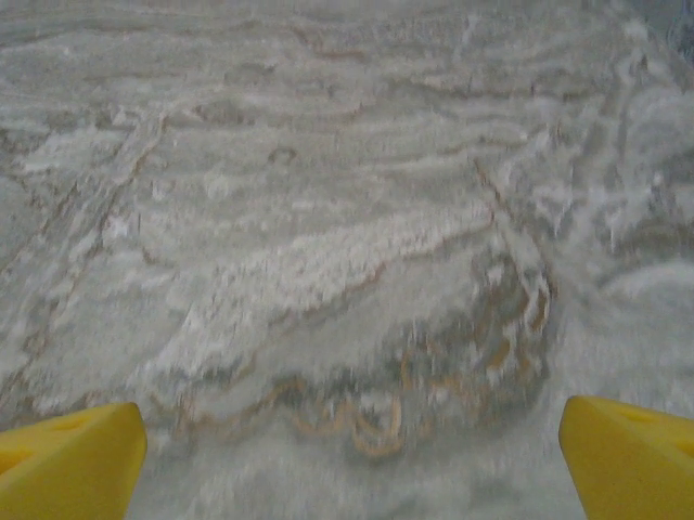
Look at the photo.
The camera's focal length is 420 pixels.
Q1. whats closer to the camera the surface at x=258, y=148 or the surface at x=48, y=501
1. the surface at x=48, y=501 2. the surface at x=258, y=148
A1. 1

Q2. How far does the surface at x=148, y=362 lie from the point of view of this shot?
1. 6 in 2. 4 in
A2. 1

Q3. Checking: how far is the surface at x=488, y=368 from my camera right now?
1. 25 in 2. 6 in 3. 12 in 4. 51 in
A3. 2

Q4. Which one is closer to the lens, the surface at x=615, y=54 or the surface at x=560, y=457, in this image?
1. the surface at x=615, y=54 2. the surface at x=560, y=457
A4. 2

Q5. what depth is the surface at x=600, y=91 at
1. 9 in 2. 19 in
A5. 1

